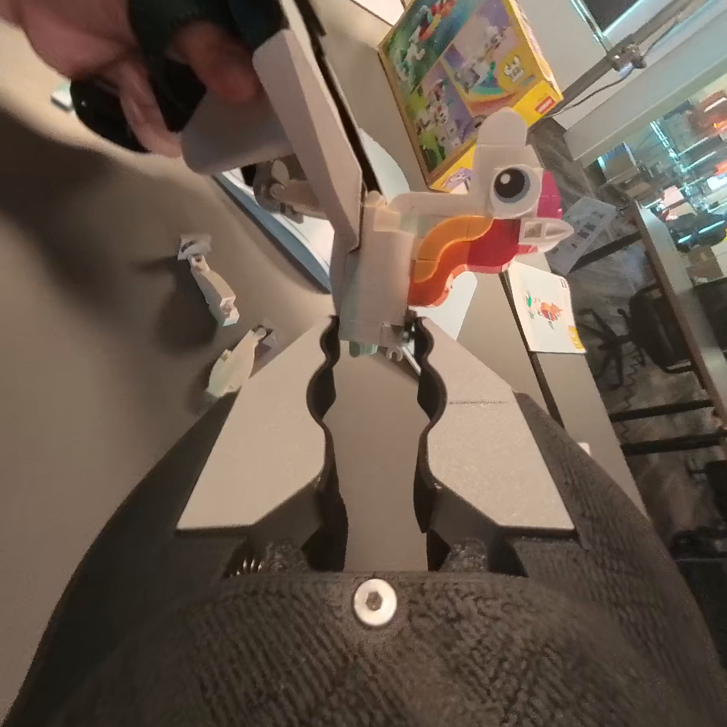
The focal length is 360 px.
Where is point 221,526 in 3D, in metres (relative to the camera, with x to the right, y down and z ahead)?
(-0.025, 0.029, 0.066)

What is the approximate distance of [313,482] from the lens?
72mm

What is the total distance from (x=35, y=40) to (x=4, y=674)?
0.766 ft

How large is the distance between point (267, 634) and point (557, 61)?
4.938 metres

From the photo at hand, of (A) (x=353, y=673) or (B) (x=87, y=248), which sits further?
(B) (x=87, y=248)

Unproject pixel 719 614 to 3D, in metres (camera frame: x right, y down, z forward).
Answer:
(1.450, 1.016, 1.430)

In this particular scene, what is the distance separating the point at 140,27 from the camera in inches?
4.52

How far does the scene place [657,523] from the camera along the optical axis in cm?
251.5

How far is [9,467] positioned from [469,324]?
0.343 metres

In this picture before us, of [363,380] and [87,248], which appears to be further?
[363,380]

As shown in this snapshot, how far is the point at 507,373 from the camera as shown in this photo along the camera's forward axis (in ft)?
1.261

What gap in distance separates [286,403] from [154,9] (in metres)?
0.130

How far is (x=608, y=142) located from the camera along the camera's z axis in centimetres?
418.3

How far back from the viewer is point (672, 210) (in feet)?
15.300

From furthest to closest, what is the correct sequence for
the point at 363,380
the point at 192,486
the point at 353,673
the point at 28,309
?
1. the point at 363,380
2. the point at 28,309
3. the point at 192,486
4. the point at 353,673

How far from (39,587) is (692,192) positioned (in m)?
6.715

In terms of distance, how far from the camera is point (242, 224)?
0.240m

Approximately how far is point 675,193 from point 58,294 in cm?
666.3

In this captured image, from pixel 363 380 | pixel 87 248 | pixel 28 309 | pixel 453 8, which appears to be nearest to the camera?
pixel 28 309

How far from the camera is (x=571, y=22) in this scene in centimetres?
305.2

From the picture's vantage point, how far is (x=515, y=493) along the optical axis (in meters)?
0.068

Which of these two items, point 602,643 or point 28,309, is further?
point 28,309

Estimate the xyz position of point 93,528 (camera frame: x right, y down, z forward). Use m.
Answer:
(-0.109, 0.067, 0.154)
